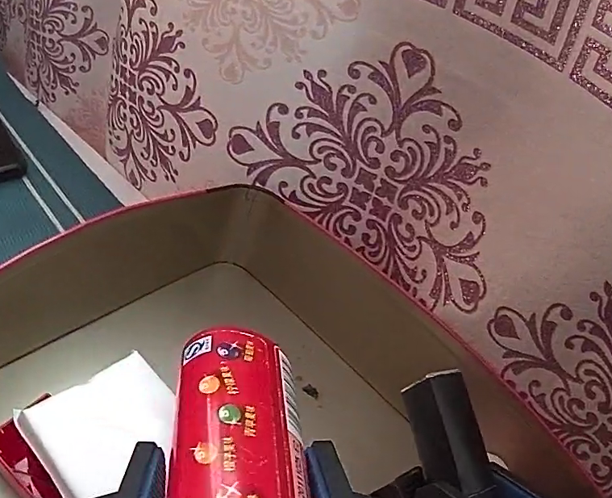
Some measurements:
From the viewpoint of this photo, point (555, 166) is 163 millimetres away.
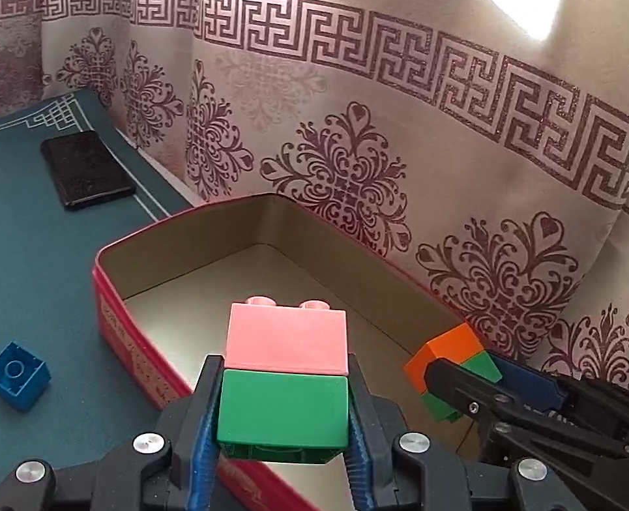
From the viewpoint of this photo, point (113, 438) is 195 millimetres away.
